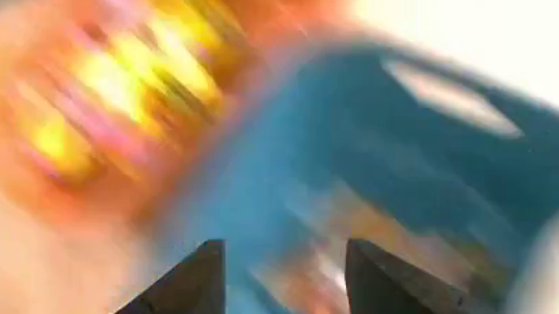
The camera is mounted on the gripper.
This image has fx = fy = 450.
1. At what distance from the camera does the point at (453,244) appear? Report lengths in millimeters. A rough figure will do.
About 238 mm.
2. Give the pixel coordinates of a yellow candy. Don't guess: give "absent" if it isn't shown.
(123,83)
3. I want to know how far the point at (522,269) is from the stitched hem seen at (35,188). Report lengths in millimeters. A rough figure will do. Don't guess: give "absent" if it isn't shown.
absent
